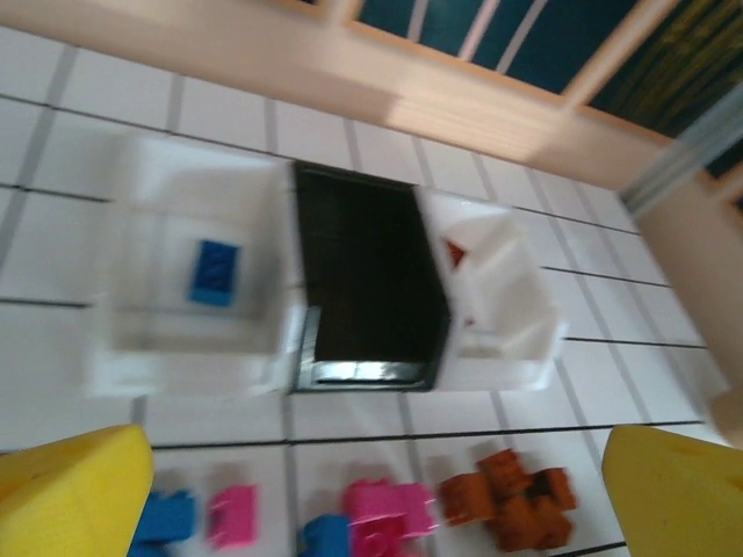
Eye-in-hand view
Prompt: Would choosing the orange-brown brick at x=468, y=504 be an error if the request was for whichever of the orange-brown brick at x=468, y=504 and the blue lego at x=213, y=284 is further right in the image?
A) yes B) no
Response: B

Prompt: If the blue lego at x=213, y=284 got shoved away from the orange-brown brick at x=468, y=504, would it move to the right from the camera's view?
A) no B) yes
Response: A

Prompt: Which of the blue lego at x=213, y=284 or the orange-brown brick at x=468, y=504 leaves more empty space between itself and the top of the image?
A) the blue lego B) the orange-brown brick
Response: B

